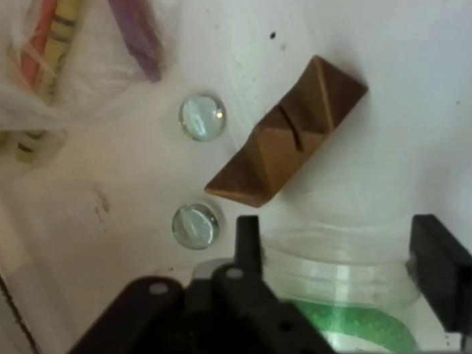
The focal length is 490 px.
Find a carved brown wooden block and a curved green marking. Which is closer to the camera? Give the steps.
Carved brown wooden block: at (289, 135), depth ≈ 16.6 cm
Curved green marking: at (353, 319), depth ≈ 19.2 cm
Compare the depths: 16.6 < 19.2
Answer: carved brown wooden block
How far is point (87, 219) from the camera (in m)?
0.222
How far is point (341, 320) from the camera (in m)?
0.193
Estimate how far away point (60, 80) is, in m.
0.200
